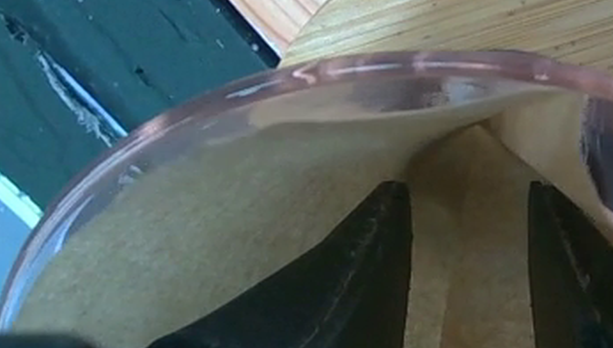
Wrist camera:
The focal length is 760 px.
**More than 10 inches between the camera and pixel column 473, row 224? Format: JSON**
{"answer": false}

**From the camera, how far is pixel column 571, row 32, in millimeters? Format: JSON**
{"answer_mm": 128}

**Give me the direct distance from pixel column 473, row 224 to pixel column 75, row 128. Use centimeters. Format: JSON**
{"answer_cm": 20.6}

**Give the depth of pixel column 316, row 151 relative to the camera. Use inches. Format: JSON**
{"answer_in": 5.1}

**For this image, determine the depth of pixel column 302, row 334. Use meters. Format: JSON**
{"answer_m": 0.078}

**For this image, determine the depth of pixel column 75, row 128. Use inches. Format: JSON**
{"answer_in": 11.9}

